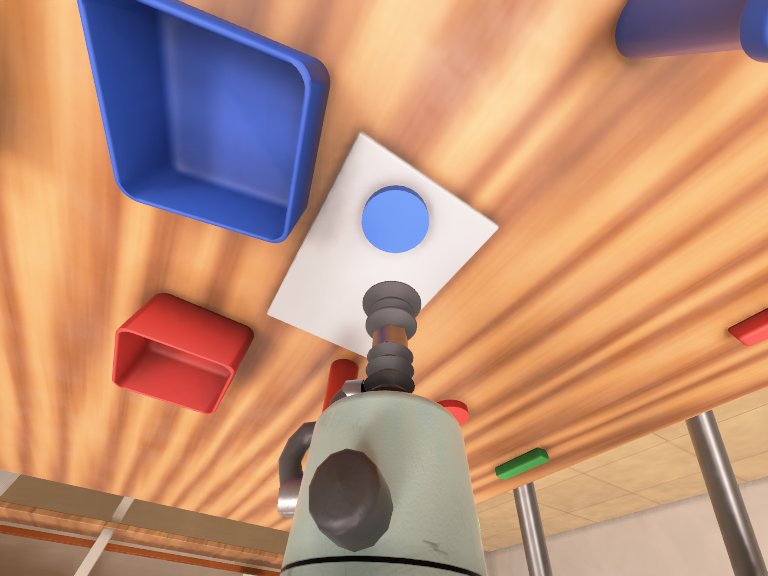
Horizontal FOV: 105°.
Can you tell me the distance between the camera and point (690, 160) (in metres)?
0.178

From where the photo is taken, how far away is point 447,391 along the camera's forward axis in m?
0.329

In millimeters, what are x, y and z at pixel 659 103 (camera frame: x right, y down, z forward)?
(152, -102, 162)

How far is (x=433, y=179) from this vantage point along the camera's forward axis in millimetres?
191

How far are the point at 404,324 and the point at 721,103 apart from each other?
0.217m

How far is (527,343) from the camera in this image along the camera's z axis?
278mm

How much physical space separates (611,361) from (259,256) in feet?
1.118

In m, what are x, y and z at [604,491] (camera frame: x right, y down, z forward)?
(1.739, 1.605, 2.320)

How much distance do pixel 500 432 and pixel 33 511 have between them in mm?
2710

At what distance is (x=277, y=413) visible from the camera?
1.219 ft

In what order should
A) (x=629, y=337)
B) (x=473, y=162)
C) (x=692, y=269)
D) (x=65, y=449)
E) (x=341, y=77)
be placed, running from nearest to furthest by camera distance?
(x=341, y=77) < (x=473, y=162) < (x=692, y=269) < (x=629, y=337) < (x=65, y=449)

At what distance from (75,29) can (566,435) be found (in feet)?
1.822

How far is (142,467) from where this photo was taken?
491mm

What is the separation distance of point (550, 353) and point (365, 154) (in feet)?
0.819

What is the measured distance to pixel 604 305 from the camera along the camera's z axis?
0.812ft

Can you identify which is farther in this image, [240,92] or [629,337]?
[629,337]

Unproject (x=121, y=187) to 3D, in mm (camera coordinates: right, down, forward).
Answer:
(-137, -52, 153)

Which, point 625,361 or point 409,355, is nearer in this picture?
point 409,355

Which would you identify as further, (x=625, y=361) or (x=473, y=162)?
(x=625, y=361)

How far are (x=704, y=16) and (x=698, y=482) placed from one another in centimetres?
336.9

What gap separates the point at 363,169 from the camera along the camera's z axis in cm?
18.1

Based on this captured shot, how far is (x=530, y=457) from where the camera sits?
0.396 metres

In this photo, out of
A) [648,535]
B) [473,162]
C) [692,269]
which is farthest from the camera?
[648,535]
